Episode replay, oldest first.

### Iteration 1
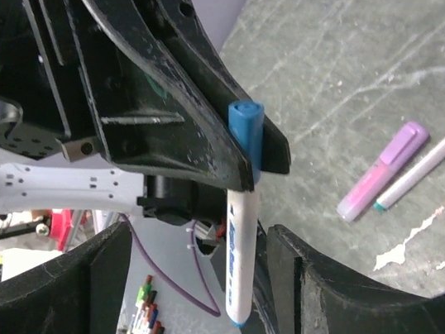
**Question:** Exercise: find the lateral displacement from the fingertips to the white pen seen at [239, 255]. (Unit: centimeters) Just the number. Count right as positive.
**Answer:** 1.7


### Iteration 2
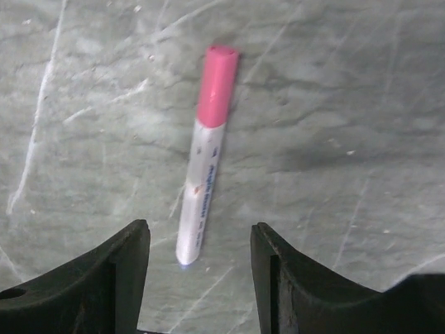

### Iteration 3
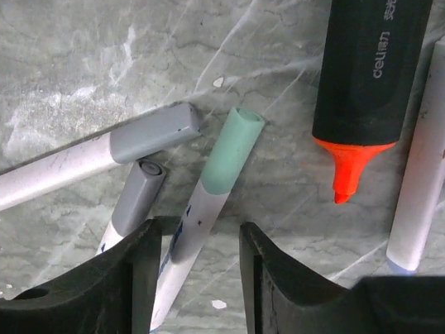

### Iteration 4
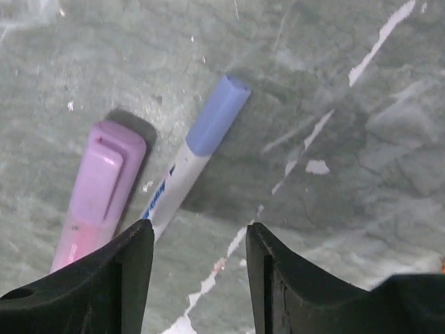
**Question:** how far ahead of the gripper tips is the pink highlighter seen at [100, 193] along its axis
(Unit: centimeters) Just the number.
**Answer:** 1.1

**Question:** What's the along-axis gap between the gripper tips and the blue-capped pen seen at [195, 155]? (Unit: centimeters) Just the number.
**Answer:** 1.7

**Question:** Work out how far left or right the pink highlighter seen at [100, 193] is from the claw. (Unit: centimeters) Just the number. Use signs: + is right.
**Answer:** -4.1


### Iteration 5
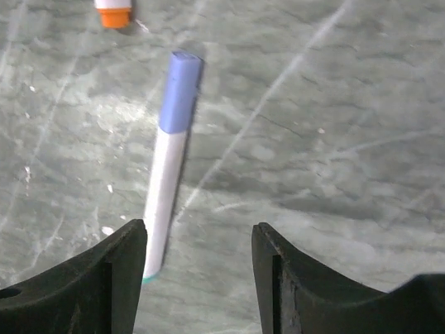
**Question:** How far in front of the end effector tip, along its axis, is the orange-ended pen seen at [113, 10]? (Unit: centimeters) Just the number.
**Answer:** 5.0


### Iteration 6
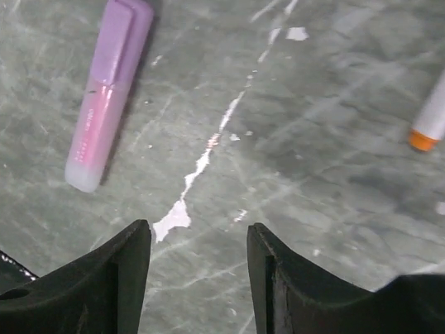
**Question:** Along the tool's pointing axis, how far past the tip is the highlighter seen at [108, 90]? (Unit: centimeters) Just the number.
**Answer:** 8.2

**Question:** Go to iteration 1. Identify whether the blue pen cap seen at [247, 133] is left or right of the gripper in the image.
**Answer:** right

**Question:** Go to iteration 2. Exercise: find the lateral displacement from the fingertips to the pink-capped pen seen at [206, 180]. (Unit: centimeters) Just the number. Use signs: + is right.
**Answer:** 0.2

